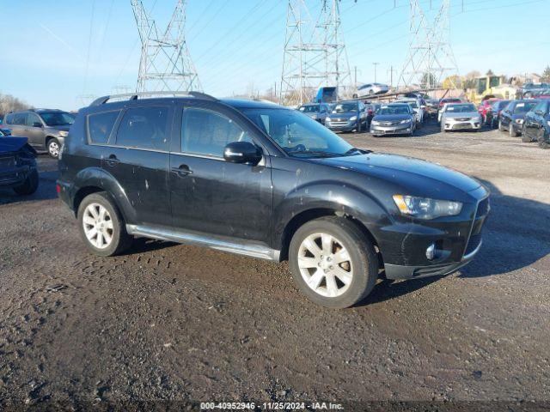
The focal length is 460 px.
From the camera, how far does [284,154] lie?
4.21 metres

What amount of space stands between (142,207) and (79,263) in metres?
1.04

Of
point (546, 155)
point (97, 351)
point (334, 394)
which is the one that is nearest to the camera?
point (334, 394)

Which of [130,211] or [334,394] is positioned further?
[130,211]

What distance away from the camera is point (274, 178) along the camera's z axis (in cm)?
414

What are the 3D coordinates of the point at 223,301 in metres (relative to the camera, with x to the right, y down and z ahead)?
(-0.46, 0.87, 4.15)

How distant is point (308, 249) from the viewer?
401 centimetres

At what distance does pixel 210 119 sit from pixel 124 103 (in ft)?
4.69

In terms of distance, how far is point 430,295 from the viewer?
4219 mm

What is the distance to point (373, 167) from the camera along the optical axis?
4.11 meters

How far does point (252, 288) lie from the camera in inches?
174

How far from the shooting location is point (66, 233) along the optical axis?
6.61m

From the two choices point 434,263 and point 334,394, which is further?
point 434,263

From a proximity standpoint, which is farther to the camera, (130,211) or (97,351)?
(130,211)

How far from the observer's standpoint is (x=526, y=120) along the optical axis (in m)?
17.4

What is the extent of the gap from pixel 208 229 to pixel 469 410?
280 cm

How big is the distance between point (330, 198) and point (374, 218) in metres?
0.40

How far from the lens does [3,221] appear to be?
7.50m

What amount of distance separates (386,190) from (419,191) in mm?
273

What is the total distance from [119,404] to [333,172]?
238cm

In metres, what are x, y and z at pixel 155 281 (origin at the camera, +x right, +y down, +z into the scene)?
(-1.21, 0.76, 4.66)

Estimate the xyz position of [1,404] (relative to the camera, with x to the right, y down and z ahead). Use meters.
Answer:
(-1.64, 1.19, 2.75)

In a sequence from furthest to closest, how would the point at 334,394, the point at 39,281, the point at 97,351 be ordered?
the point at 39,281 > the point at 97,351 > the point at 334,394
